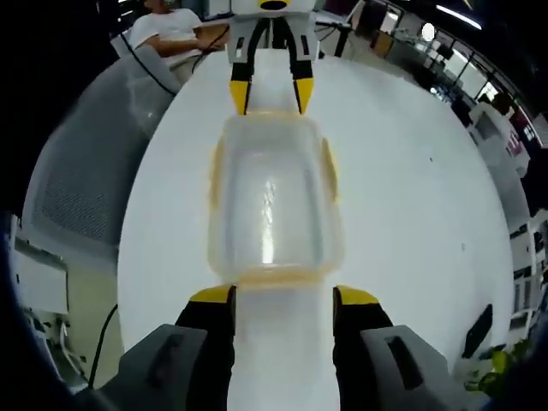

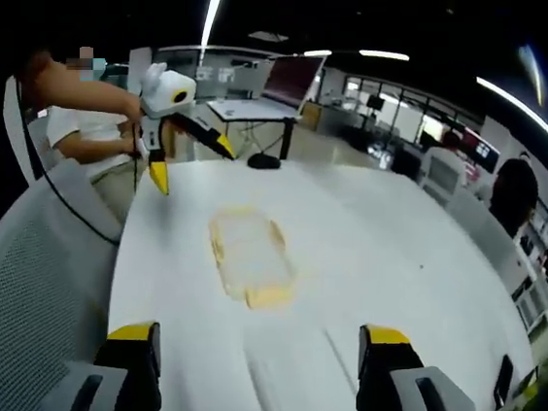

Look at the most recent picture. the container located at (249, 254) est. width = 4.6 inches
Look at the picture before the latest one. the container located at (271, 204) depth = 8.7 inches
